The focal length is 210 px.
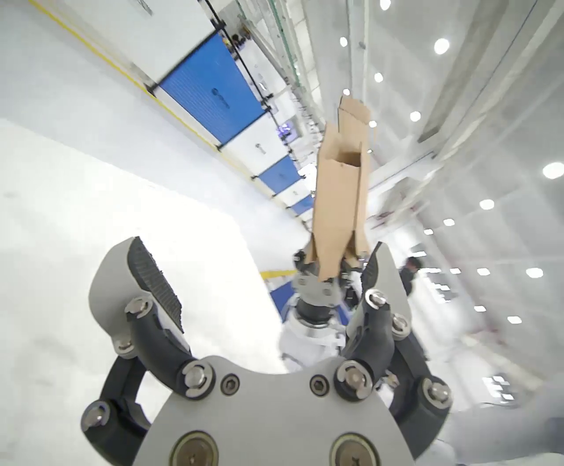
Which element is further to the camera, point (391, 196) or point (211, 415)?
point (391, 196)

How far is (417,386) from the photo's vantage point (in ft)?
0.222

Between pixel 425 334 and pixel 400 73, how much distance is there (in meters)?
6.561

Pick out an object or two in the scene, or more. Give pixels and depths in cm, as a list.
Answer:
- table (87, 220): 30.1 cm
- carton (337, 207): 23.9 cm

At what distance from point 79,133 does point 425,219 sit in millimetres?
7674

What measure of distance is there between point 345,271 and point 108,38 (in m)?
3.093

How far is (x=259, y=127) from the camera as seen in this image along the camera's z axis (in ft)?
12.072

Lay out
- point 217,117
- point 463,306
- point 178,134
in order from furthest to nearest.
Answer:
point 463,306 > point 217,117 > point 178,134

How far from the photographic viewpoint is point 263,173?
15.652 feet

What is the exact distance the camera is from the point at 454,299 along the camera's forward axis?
578.9 centimetres

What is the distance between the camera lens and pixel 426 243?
6175mm

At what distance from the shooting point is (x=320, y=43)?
457.7 cm

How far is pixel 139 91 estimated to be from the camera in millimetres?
2212

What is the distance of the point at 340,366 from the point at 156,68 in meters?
3.328

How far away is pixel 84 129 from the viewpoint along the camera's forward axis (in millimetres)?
1278

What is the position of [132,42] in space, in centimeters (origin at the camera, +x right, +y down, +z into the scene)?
(-146.5, -202.3, 199.1)

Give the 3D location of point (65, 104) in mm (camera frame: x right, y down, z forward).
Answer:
(-1336, -856, 1225)

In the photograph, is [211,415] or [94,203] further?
[94,203]
